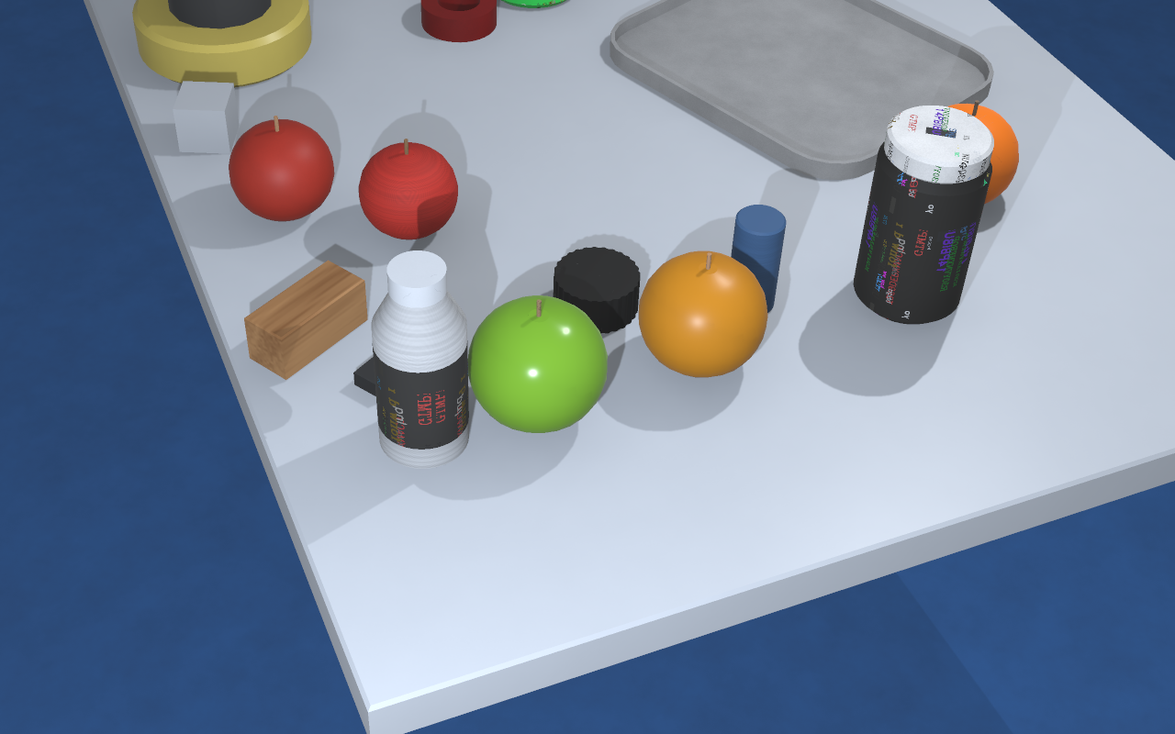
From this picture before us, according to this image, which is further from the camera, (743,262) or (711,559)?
(743,262)

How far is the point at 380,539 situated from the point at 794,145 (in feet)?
1.445

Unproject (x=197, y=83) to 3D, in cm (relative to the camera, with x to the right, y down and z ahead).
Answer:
(-26.1, -19.0, 108.3)

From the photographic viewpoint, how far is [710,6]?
4.078 feet

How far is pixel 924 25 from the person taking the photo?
47.80 inches

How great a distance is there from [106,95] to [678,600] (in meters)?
1.922

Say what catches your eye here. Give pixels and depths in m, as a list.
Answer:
- block [306, 319]: 0.914 m
- cap [599, 285]: 0.957 m

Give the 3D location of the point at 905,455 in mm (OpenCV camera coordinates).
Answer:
(177, 49, 897)

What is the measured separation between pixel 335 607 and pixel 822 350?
33.3 centimetres

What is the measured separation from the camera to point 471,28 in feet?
3.912

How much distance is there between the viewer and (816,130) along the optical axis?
1.124 metres

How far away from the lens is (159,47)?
1126mm

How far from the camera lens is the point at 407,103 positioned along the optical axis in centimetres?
113.6

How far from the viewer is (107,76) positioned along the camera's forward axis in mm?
2526

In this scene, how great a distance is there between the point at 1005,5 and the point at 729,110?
1.818 meters

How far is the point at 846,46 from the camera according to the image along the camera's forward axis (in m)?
1.208

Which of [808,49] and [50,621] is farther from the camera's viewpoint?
[50,621]

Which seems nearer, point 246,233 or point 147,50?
point 246,233
